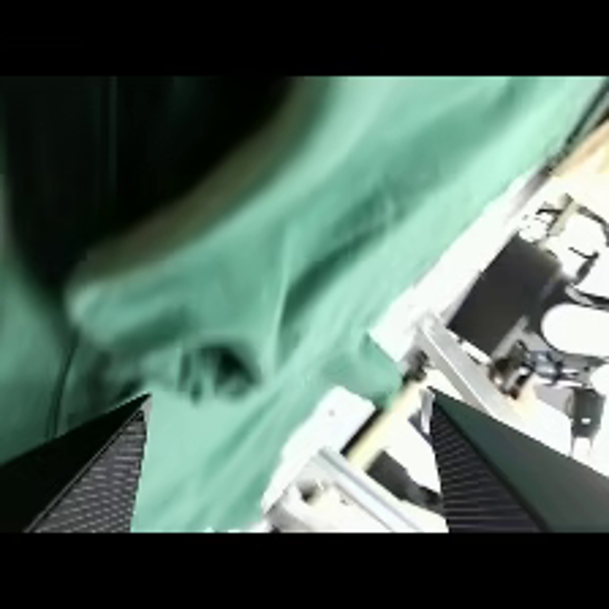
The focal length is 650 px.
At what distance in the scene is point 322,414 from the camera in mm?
546

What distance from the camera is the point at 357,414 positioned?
60.9 centimetres

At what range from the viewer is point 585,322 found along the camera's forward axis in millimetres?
687

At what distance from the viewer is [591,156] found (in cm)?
77.6

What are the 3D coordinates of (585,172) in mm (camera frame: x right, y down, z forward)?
(363, -171, 785)

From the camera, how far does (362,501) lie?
0.502 m

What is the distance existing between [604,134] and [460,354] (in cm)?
36.3

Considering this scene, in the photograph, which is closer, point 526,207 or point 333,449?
point 333,449

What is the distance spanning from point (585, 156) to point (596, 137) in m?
0.024

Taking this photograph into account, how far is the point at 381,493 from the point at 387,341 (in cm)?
14.5

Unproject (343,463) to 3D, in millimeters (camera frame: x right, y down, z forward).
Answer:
(48, 118, 518)

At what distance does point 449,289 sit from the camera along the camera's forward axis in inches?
25.97

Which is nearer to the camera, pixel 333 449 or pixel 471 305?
pixel 333 449

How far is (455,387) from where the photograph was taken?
587 mm

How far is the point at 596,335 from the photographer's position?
68.5 cm

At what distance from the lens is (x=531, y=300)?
69.7 centimetres

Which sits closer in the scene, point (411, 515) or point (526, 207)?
point (411, 515)

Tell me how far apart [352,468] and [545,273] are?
0.334m

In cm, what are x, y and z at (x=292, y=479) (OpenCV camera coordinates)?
(0.7, 13.1, 51.7)

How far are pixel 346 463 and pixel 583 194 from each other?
20.19 inches

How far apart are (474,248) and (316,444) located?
286 millimetres
